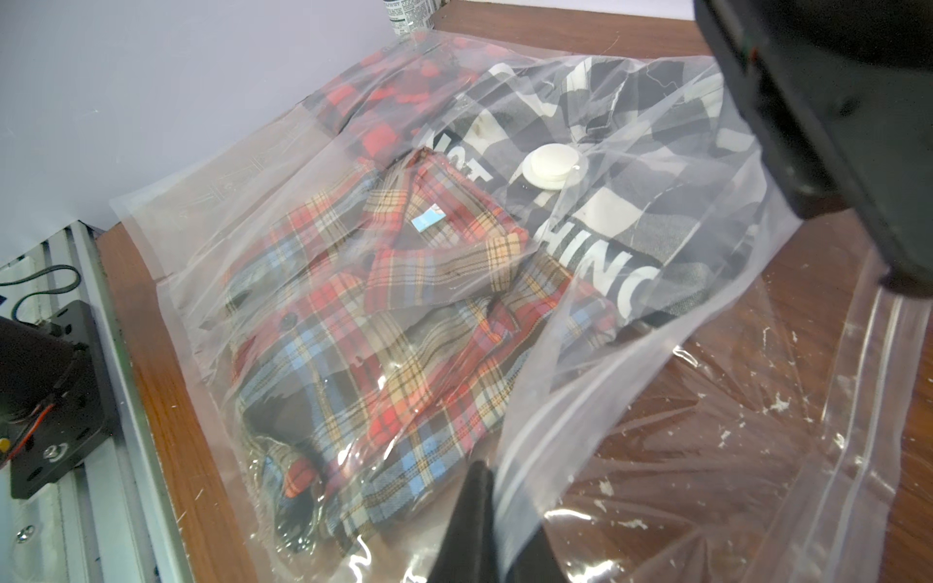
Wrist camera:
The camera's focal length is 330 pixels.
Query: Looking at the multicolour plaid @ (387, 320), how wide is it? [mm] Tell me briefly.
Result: Something like 253 mm.
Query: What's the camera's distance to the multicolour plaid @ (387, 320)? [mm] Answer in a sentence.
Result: That's 249 mm.
